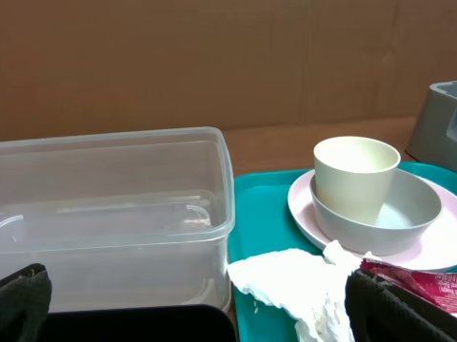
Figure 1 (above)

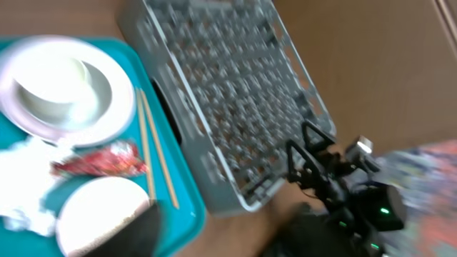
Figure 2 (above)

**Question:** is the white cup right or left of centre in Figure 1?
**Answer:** right

